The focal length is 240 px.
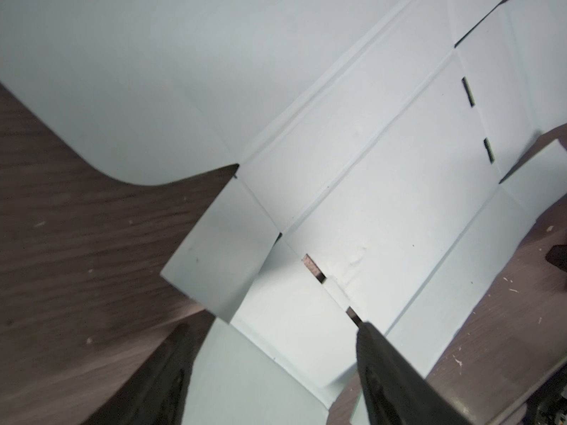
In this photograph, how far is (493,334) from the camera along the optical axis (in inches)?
10.05

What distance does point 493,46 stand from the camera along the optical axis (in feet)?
0.52

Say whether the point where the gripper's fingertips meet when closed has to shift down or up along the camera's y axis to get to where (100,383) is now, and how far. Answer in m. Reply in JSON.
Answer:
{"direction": "down", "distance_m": 0.020}

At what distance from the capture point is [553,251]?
0.23 meters

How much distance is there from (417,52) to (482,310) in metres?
0.23

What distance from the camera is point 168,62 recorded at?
8.3cm

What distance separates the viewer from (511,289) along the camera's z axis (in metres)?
0.25

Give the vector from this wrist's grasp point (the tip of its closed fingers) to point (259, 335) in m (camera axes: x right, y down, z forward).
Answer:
(-0.008, 0.014, 0.033)

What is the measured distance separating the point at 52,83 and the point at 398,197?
164mm

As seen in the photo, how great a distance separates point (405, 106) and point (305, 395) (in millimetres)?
169

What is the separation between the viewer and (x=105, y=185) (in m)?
0.08

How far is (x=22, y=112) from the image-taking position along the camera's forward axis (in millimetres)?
70

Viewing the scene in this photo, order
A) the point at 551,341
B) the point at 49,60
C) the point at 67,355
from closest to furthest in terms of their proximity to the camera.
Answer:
the point at 49,60
the point at 67,355
the point at 551,341

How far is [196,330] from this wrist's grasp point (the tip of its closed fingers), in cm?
4.0

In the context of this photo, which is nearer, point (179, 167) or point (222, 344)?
point (179, 167)

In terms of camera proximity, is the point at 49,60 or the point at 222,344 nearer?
the point at 49,60

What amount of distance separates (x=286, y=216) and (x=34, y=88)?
3.99 inches

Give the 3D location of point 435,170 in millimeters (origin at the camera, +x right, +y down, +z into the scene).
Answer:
(97, -25, 157)

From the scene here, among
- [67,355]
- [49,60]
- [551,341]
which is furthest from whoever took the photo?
[551,341]

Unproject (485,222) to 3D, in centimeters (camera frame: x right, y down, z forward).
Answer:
(15.1, 0.7, 18.6)

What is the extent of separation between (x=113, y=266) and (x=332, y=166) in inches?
4.17

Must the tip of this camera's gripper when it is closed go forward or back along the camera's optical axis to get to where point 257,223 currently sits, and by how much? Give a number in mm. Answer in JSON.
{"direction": "forward", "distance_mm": 17}

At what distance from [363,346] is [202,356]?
0.07 meters

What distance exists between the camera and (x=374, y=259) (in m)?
0.15

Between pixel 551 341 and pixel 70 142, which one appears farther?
pixel 551 341

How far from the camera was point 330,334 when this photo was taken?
0.492 feet

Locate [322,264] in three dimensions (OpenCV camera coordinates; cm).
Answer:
(2.2, 2.7, 13.5)
